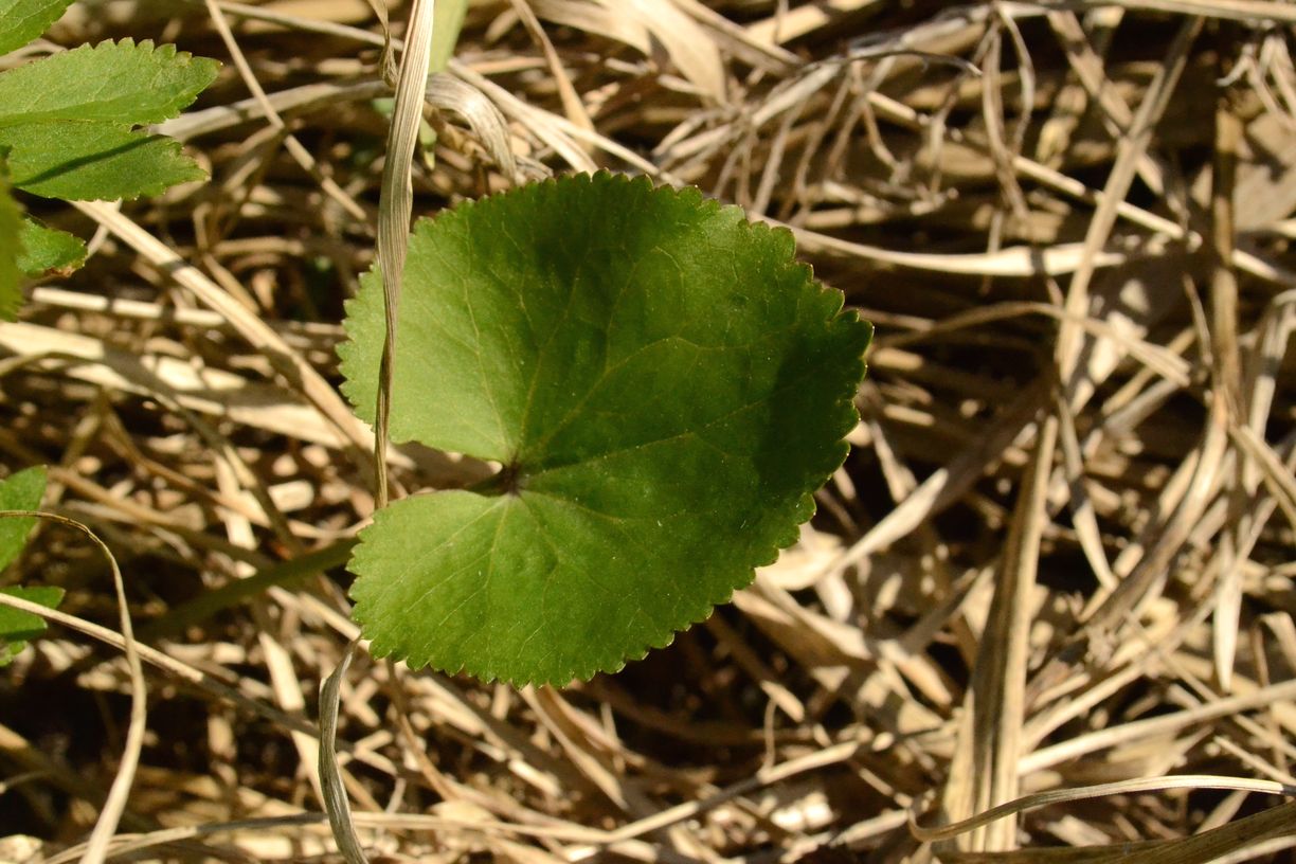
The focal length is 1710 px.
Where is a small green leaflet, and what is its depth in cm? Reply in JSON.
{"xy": [596, 423], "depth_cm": 15.9}
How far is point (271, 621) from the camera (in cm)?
20.1
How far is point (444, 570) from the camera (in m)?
0.156
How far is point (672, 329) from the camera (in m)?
0.154
